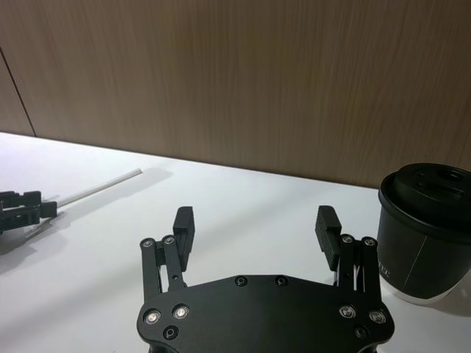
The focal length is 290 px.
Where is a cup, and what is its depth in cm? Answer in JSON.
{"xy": [430, 221], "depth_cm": 20.2}
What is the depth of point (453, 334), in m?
0.234
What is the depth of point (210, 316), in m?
0.108
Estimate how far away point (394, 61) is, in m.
0.325
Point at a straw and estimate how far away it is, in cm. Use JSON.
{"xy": [100, 187], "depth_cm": 42.8}
